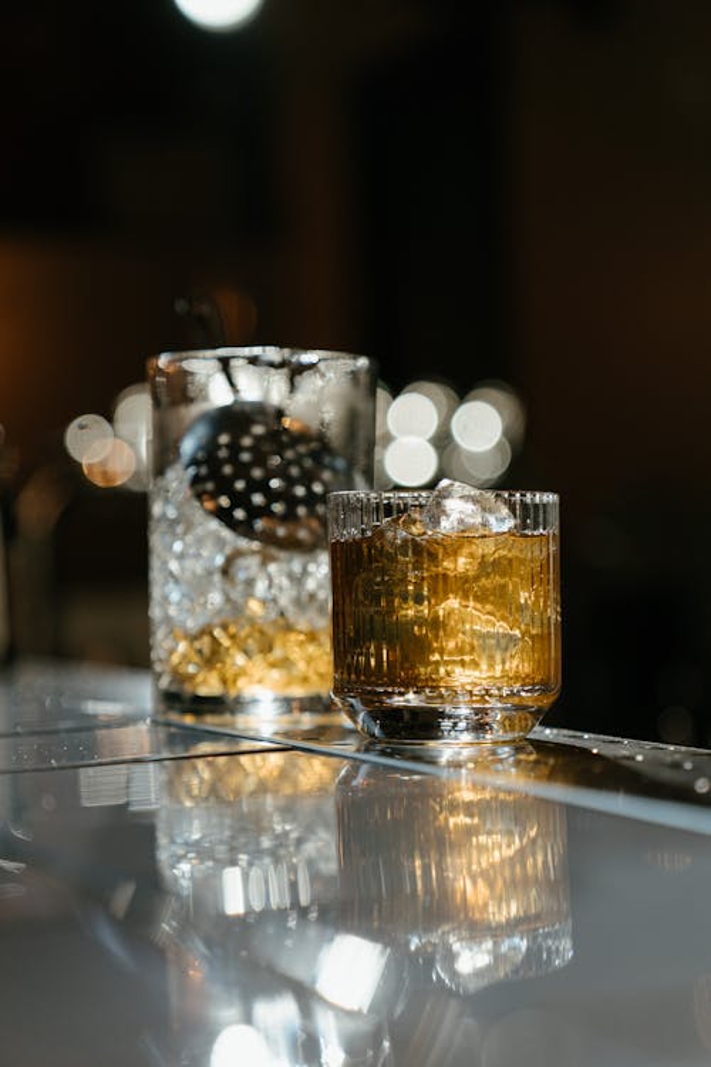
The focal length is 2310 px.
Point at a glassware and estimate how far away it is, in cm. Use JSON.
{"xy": [250, 521], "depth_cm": 93.7}
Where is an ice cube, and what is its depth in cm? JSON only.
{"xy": [465, 510], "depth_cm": 80.4}
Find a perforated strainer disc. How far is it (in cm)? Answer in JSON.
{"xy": [262, 473], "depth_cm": 94.2}
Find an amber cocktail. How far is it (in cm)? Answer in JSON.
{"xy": [445, 611], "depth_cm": 80.3}
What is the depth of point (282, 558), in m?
0.932
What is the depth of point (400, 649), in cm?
80.5
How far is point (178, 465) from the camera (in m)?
0.956
